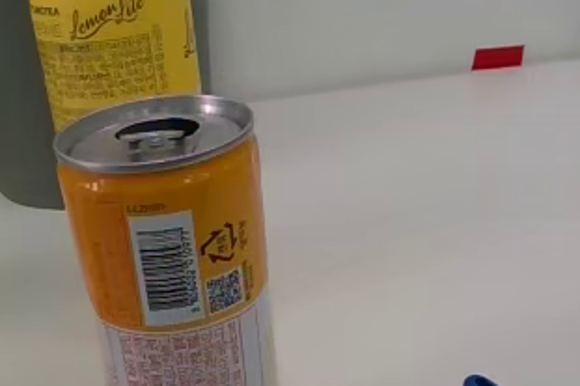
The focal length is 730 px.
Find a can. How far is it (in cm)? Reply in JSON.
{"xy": [166, 222], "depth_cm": 17.1}
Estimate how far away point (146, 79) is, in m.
0.28
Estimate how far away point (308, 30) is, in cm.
62.3
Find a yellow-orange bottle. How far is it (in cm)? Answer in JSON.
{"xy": [109, 8], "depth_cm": 26.7}
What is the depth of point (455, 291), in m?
0.34
